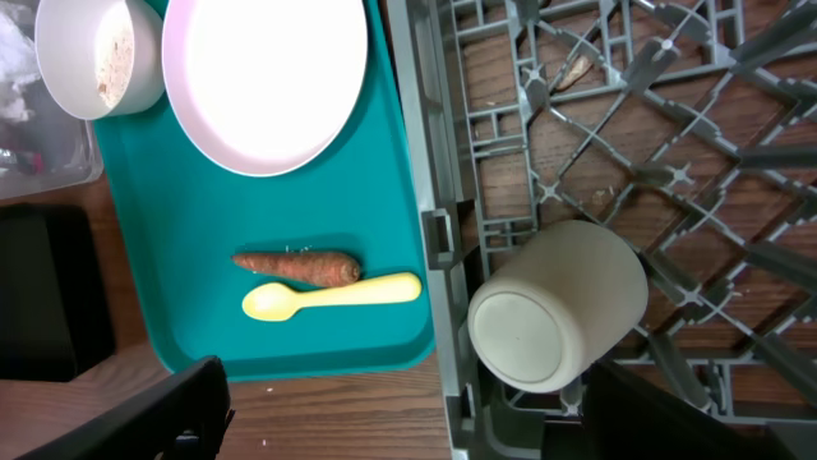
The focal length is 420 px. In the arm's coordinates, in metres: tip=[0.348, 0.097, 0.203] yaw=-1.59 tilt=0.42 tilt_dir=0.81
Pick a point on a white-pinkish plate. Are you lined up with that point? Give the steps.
White-pinkish plate: at (264, 58)
Spot straight below the gripper: (497, 239)
Gap right in the image ~ -0.189 m
Gap up in the image ~ 0.133 m
Image right, in the arm's axes = (cos(yaw), sin(yaw)) = (cos(-1.59), sin(-1.59)) = (-0.019, -1.000)
Image up, in the arm's axes = (-sin(yaw), cos(yaw)) = (1.000, -0.019)
Move = gap right * image right + gap up * image up = -0.189 * (-0.019, -1.000) + 0.133 * (1.000, -0.019) = (0.137, 0.186) m
New position = tip + move = (0.348, 0.097) + (0.137, 0.186) = (0.485, 0.283) m
Distance to move = sqrt(0.137**2 + 0.186**2) = 0.231 m
Lined up (within 0.02 m)? 0.231 >= 0.02, so no
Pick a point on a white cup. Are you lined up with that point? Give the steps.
White cup: at (559, 302)
Spot straight below the gripper: (497, 239)
Gap right in the image ~ 0.036 m
Gap up in the image ~ -0.007 m
Image right, in the arm's axes = (cos(yaw), sin(yaw)) = (cos(-1.59), sin(-1.59)) = (-0.019, -1.000)
Image up, in the arm's axes = (-sin(yaw), cos(yaw)) = (1.000, -0.019)
Move = gap right * image right + gap up * image up = 0.036 * (-0.019, -1.000) + (-0.007) * (1.000, -0.019) = (-0.008, -0.036) m
New position = tip + move = (0.348, 0.097) + (-0.008, -0.036) = (0.340, 0.061) m
Distance to move = sqrt((-0.008)**2 + (-0.036)**2) = 0.037 m
Lined up (within 0.02 m)? 0.037 >= 0.02, so no
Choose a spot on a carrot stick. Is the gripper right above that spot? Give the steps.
Carrot stick: at (322, 268)
Spot straight below the gripper: (497, 239)
Gap right in the image ~ -0.127 m
Gap up in the image ~ -0.028 m
Image right, in the arm's axes = (cos(yaw), sin(yaw)) = (cos(-1.59), sin(-1.59)) = (-0.019, -1.000)
Image up, in the arm's axes = (-sin(yaw), cos(yaw)) = (1.000, -0.019)
Move = gap right * image right + gap up * image up = -0.127 * (-0.019, -1.000) + (-0.028) * (1.000, -0.019) = (-0.026, 0.128) m
New position = tip + move = (0.348, 0.097) + (-0.026, 0.128) = (0.322, 0.225) m
Distance to move = sqrt((-0.026)**2 + 0.128**2) = 0.131 m
Lined up (within 0.02 m)? 0.131 >= 0.02, so no
